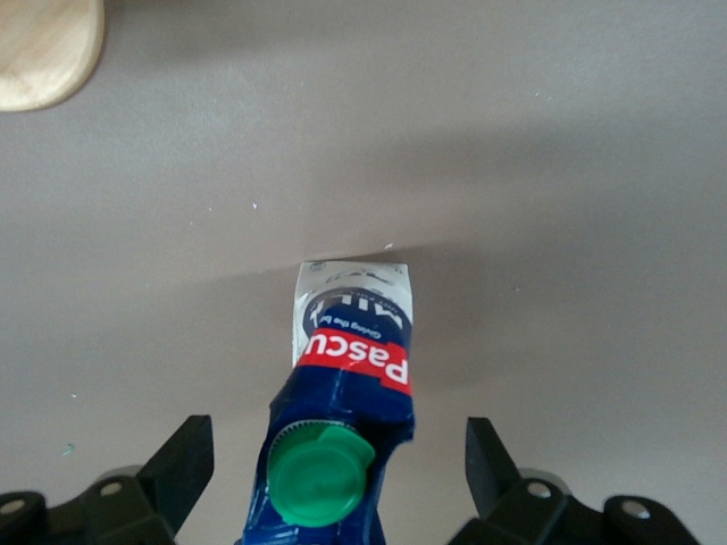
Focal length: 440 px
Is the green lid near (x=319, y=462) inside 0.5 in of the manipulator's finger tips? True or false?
False.
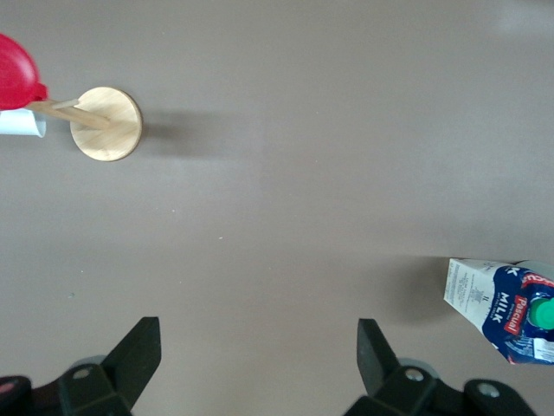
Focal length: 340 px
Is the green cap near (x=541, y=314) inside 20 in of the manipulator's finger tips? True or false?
True.
